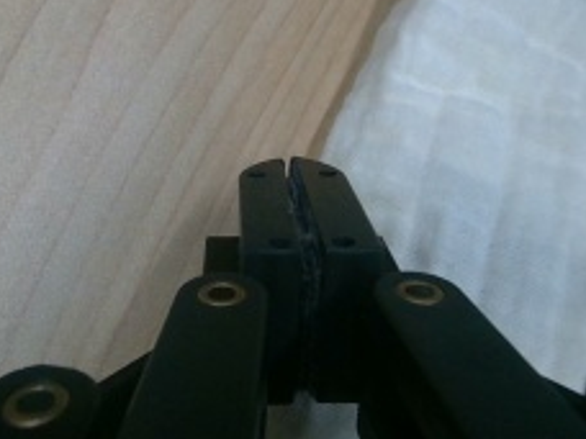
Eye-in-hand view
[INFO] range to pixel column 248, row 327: 7.0 cm
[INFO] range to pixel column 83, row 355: 10.1 cm
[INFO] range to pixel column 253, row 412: 5.7 cm
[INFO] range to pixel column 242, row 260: 8.1 cm
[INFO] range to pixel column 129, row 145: 11.5 cm
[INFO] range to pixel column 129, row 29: 12.3 cm
